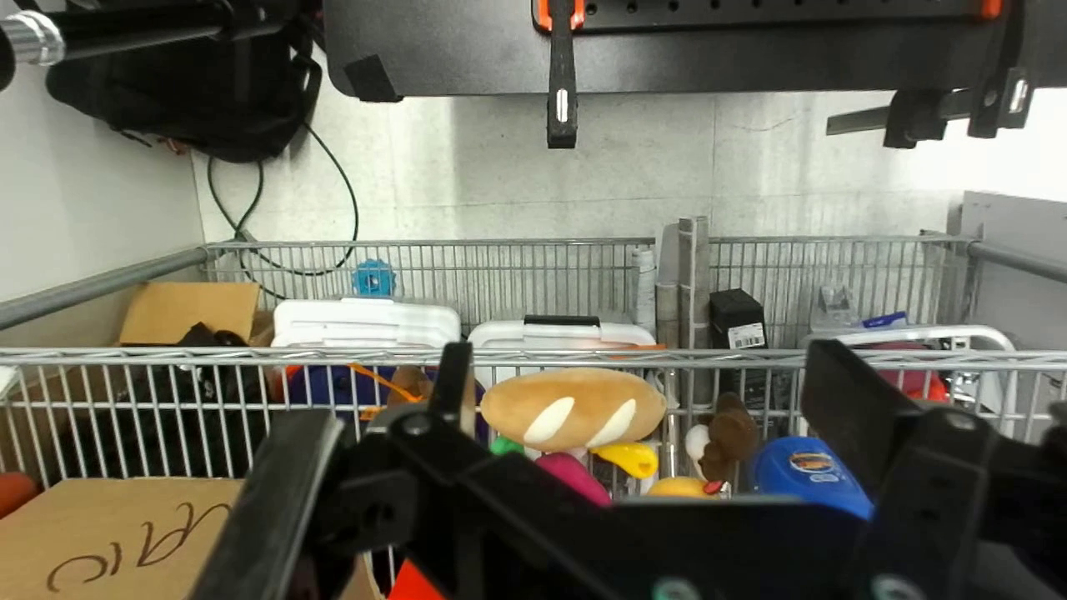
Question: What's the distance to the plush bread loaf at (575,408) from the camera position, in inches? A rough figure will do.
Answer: It's about 18in away.

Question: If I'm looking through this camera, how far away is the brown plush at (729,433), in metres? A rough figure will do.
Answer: The camera is 0.46m from the brown plush at (729,433).

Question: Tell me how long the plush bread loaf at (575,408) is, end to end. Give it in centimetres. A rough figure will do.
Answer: Probably 14cm.

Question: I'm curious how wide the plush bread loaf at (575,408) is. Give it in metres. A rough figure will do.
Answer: I'd estimate 0.06m.

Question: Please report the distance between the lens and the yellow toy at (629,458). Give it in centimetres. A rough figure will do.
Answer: Approximately 50cm.

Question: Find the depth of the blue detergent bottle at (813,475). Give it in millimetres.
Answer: The depth is 442mm.

